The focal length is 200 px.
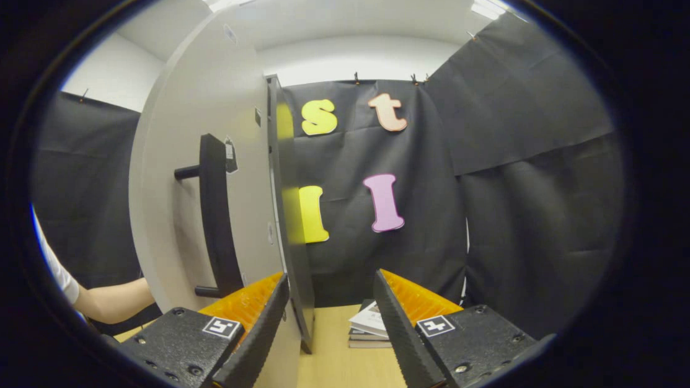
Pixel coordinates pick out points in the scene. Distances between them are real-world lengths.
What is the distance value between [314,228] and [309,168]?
38.7 centimetres

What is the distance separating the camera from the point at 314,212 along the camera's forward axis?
1057 millimetres

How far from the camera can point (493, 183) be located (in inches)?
35.40

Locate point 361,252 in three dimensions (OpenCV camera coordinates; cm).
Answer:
(9.7, 36.7, 105.7)

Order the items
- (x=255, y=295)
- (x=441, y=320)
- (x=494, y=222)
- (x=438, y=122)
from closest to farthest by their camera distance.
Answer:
(x=441, y=320) < (x=255, y=295) < (x=494, y=222) < (x=438, y=122)

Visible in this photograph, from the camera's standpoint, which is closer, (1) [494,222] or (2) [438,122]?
(1) [494,222]

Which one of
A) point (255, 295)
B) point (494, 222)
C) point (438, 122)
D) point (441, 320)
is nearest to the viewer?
point (441, 320)

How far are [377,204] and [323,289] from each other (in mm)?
630

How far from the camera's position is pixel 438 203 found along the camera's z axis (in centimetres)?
114.7

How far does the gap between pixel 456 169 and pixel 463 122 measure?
0.37 metres

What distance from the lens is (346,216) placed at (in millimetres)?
1088

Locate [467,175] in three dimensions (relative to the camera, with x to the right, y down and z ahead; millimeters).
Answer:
(788, -139, 1099)

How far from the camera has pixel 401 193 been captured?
1.15 m

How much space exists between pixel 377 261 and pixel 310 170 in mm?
700

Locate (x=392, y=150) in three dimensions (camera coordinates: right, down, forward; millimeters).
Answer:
(305, -311, 1203)

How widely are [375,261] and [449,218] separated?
557 mm

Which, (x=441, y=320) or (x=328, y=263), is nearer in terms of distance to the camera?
(x=441, y=320)

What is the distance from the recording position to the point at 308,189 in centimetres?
108.1

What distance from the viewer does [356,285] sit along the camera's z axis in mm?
1024

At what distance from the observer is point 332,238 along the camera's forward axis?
3.438 ft

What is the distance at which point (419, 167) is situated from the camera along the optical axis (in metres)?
1.19

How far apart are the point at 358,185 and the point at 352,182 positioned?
38mm
